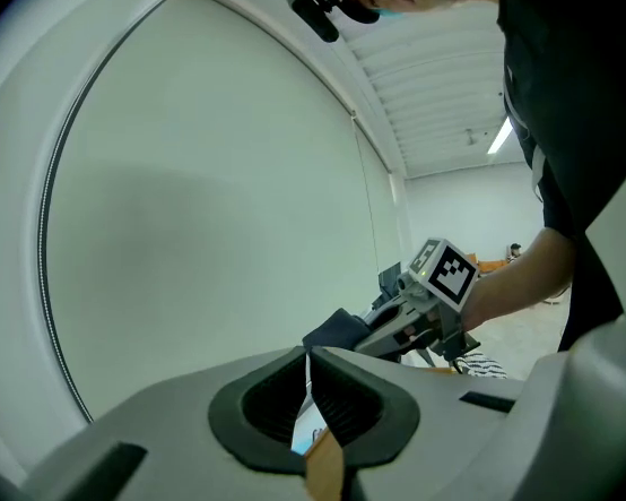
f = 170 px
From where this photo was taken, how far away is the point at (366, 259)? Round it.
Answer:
128 centimeters.
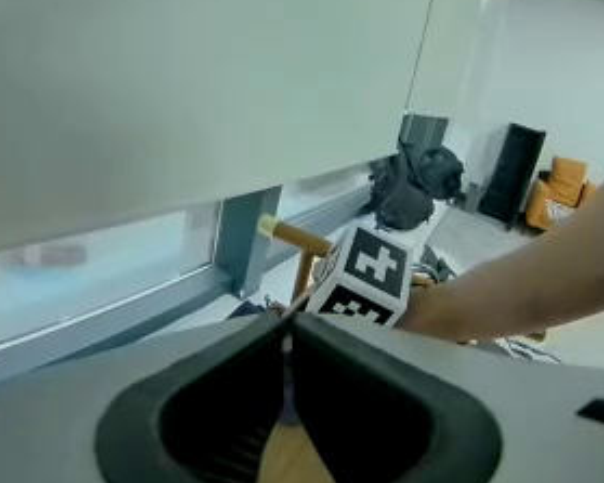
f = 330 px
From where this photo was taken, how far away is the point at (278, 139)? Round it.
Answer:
64 centimeters.
